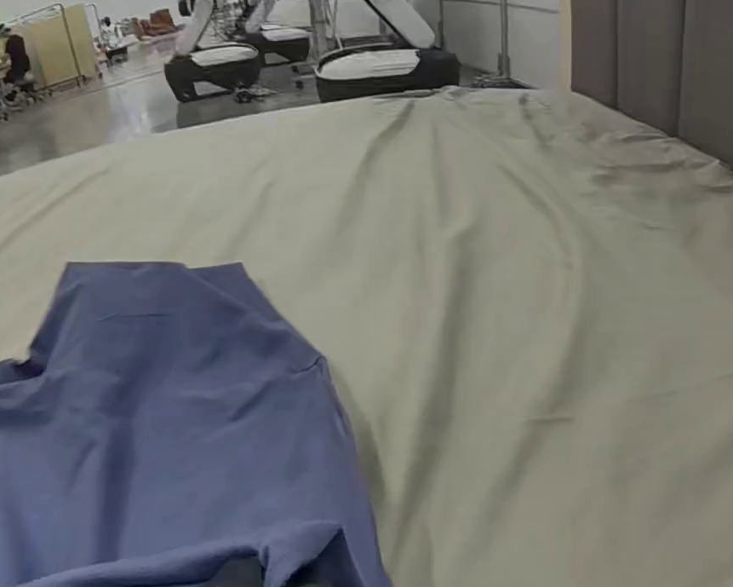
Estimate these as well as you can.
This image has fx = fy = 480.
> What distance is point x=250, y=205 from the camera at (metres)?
It's 0.472m away.
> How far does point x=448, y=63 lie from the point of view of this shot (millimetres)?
2298mm or so.
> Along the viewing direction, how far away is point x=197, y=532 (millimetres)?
The depth is 171mm.
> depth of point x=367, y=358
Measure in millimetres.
Maybe 279mm.
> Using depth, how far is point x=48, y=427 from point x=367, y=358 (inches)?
7.3in
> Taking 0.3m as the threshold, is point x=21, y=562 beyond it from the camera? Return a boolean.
false
